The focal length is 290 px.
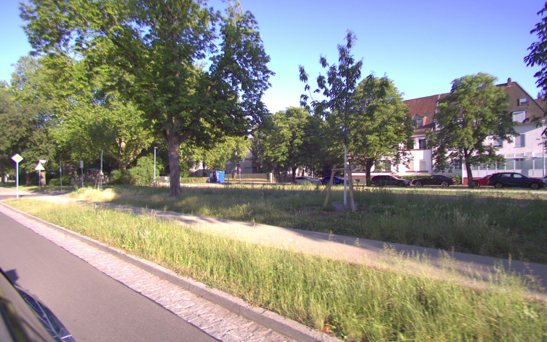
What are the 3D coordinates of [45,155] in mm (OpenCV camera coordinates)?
(-29057, -1862, 35793)

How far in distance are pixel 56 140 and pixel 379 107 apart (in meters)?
35.5

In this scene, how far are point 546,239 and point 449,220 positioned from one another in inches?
69.1

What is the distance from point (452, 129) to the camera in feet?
90.4

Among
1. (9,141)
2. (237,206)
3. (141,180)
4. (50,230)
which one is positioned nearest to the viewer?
(50,230)

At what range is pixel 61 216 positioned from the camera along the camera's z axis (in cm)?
1004

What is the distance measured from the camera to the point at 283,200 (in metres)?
11.2

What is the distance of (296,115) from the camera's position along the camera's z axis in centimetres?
4084

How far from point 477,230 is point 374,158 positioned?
24.9 meters

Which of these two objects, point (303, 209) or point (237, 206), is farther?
point (237, 206)

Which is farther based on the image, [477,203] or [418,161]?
[418,161]

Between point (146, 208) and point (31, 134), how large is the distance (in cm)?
3274

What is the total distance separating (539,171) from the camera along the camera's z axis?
3390 centimetres

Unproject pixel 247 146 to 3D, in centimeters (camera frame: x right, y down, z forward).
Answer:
(-550, -507, 6102)

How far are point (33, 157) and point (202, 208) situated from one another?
3475 cm

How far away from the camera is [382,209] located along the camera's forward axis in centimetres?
823

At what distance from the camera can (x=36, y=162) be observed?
111 feet

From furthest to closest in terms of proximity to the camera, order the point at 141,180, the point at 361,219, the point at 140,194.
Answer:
the point at 141,180 > the point at 140,194 > the point at 361,219

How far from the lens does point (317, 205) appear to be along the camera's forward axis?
9.90 metres

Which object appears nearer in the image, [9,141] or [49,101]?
[9,141]

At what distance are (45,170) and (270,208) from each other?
3757 cm

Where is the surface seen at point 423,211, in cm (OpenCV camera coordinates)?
(419, 110, 805)

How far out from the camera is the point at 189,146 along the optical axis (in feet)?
61.3
